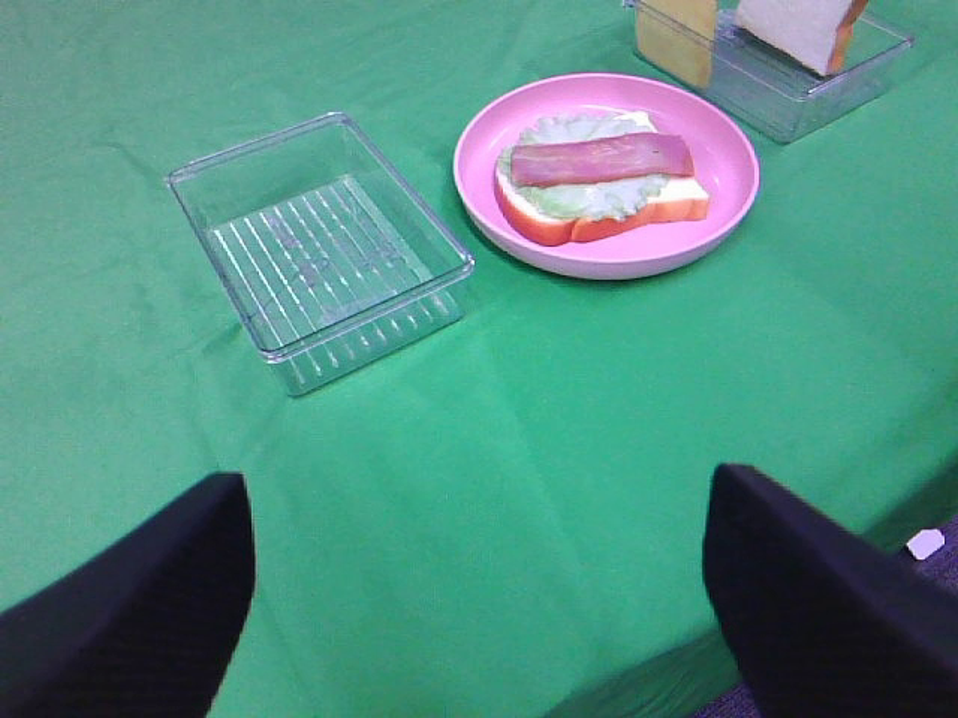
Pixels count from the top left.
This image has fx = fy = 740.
narrower than 19 centimetres, the sandwich at (584, 178)?
Yes

Determine the length of the reddish bacon strip.
12.5 centimetres

